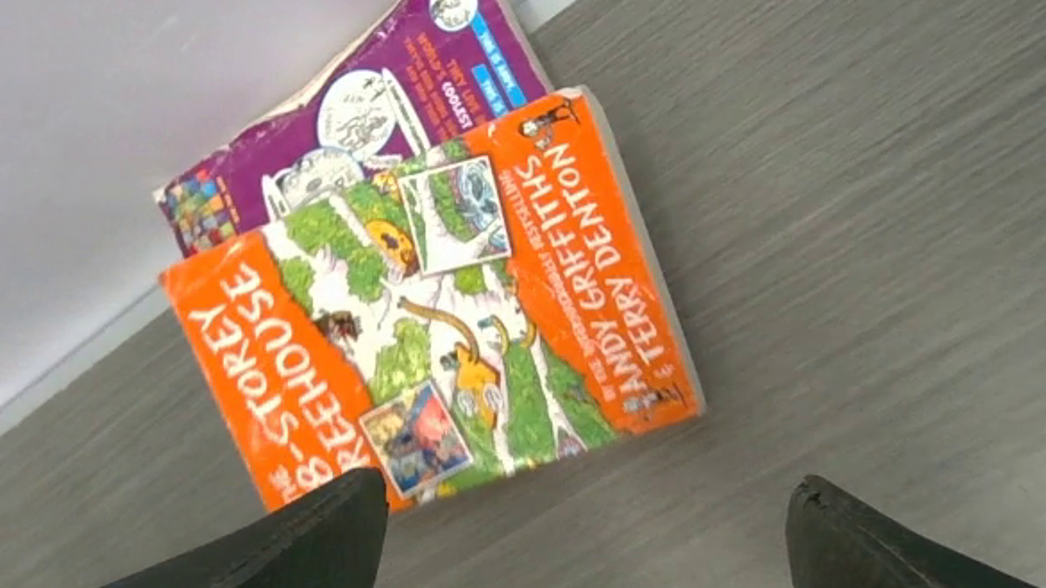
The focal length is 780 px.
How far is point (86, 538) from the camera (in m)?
0.42
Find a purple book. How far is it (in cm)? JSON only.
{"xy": [440, 72], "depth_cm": 33.7}
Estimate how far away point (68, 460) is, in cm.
43.1
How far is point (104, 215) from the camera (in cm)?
37.7
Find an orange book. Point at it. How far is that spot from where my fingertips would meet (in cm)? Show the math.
Where the fingertips would meet: at (581, 489), depth ≈ 14.9 cm
Orange book: at (435, 336), depth ≈ 30.7 cm
Forward = object depth - fingertip depth = 30.7 - 14.9 = 15.8 cm
Right of the fingertips ≈ -6.1 cm
Down from the fingertips ≈ -4.1 cm
Total distance = √(forward² + right² + down²) = √(15.8² + (-6.1)² + (-4.1)²) = 17.4 cm
